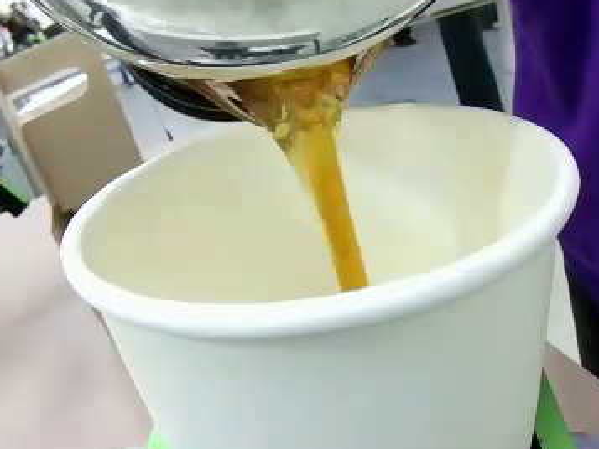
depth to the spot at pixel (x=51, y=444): 0.369 metres.
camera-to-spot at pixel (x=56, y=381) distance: 0.431 metres.
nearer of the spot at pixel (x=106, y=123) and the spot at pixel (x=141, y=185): The spot at pixel (x=141, y=185).
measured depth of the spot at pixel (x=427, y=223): 0.130 metres.
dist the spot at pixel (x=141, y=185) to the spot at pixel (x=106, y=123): 0.365 metres.
